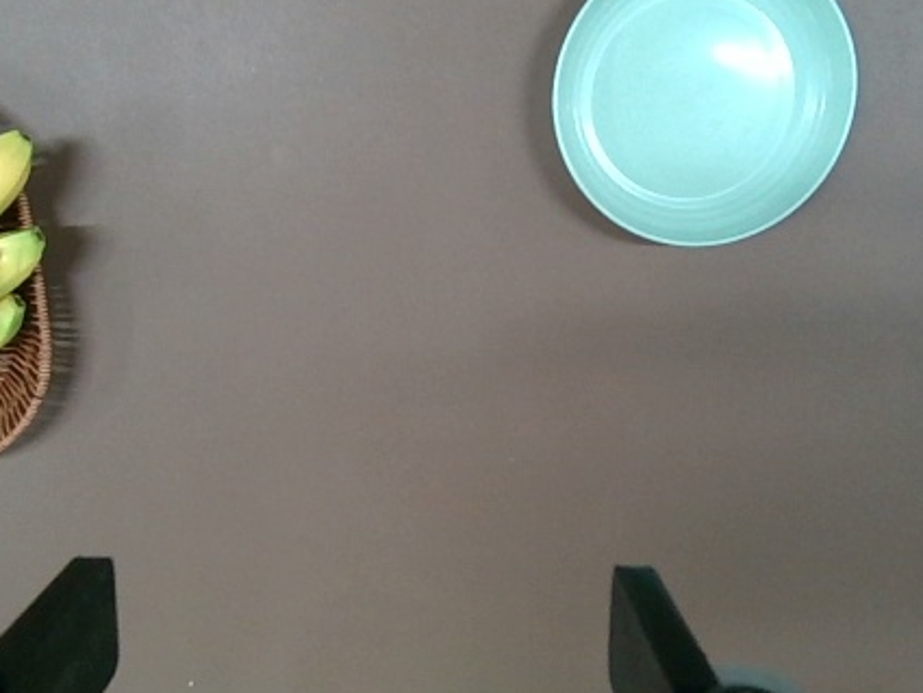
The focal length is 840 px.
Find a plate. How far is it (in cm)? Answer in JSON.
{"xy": [706, 74], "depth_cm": 56.5}
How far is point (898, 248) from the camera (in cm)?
59.4
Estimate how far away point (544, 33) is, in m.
0.57
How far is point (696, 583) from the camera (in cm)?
65.7
